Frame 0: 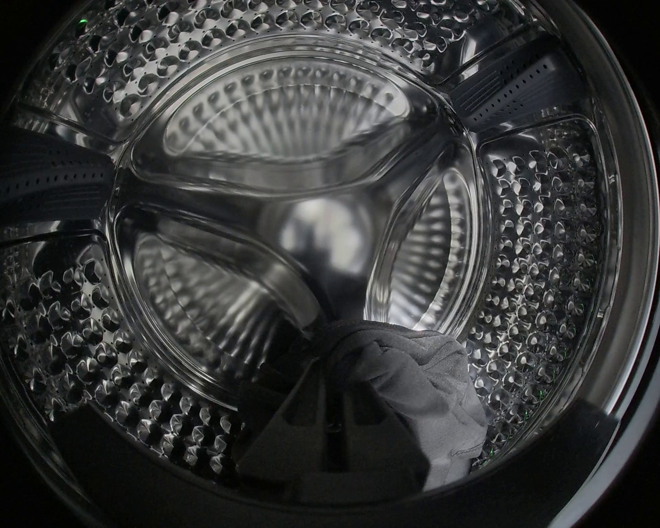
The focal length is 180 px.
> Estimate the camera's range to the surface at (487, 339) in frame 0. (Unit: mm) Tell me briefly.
Around 183 mm.
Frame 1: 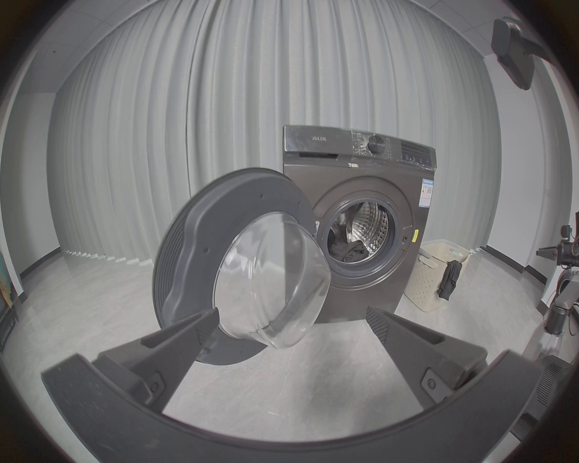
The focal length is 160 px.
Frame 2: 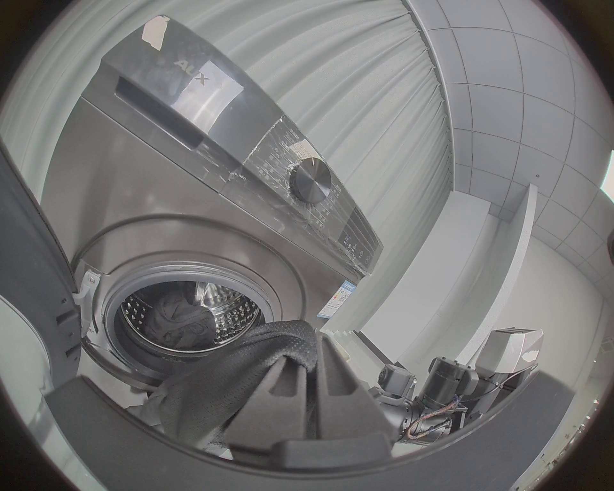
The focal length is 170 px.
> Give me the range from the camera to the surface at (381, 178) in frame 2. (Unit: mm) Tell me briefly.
Roughly 1099 mm.
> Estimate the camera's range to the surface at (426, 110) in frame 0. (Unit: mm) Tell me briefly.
Close to 168 mm.
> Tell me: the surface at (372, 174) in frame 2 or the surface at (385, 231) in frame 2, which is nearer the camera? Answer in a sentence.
The surface at (372, 174) in frame 2 is closer to the camera.
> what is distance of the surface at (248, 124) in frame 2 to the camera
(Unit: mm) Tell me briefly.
146 mm.
